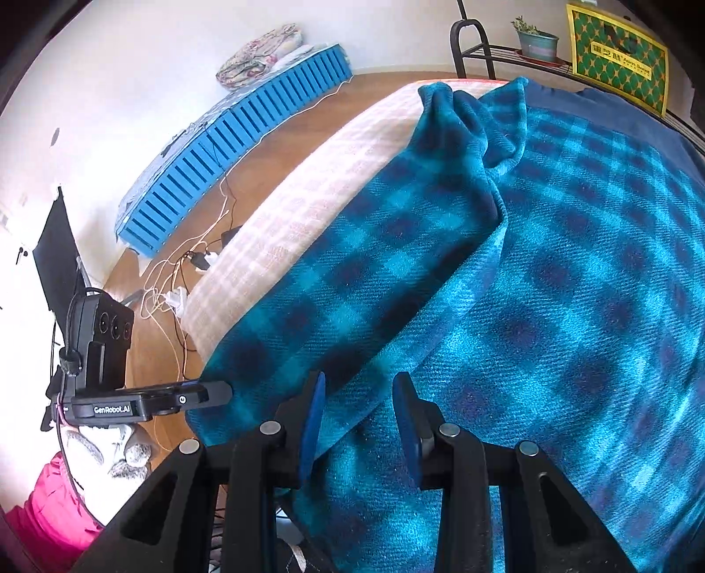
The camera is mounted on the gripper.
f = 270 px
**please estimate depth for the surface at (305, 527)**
The camera is 0.125 metres from the surface at (305, 527).

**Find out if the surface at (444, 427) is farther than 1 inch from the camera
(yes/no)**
Yes

